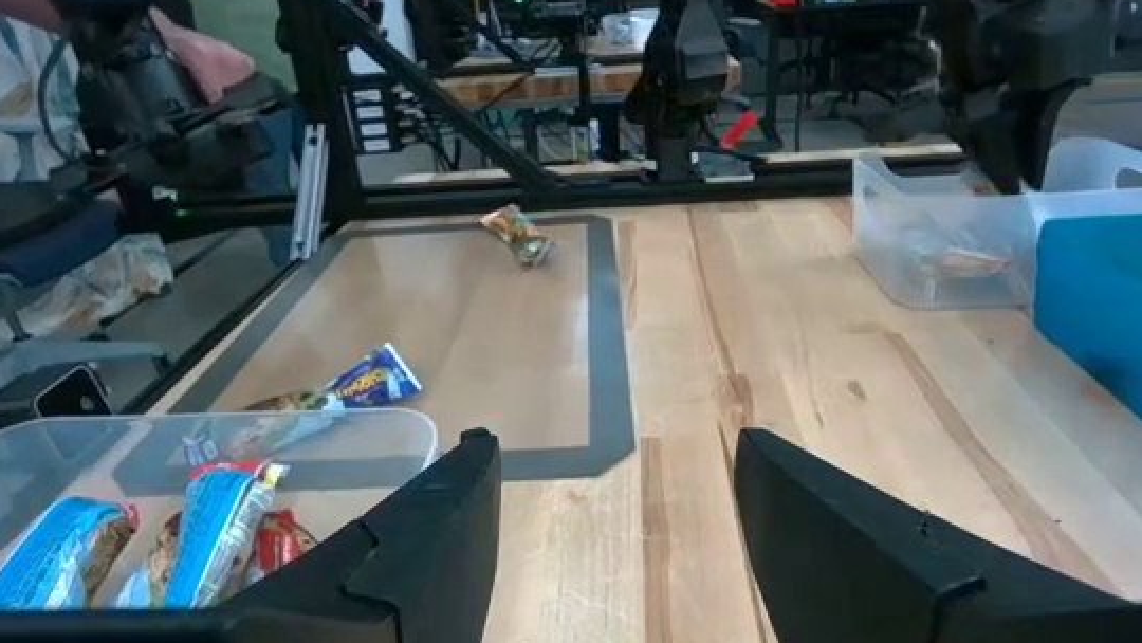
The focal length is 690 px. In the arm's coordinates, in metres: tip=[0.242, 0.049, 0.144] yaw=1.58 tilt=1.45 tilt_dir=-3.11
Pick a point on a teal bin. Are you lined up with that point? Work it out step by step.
Teal bin: pixel (1100, 282)
Spot straight below the gripper: below the picture
Offset right in the picture ≈ 0.269 m
Offset up in the picture ≈ 0.262 m
Picture right, in the arm's axes = (cos(yaw), sin(yaw)) = (cos(1.58), sin(1.58)) = (-0.009, 1.000)
Picture up, in the arm's axes = (-sin(yaw), cos(yaw)) = (-1.000, -0.009)
Move = offset right × picture right + offset up × picture up = 0.269 × (-0.009, 1.000) + 0.262 × (-1.000, -0.009) = (-0.264, 0.267) m
New position = tip + move = (0.242, 0.049) + (-0.264, 0.267) = (-0.022, 0.316) m
Length of the move = √((-0.264)² + 0.267²) = 0.375 m
Lined up (within 0.02 m)? 0.375 ≥ 0.02, so no
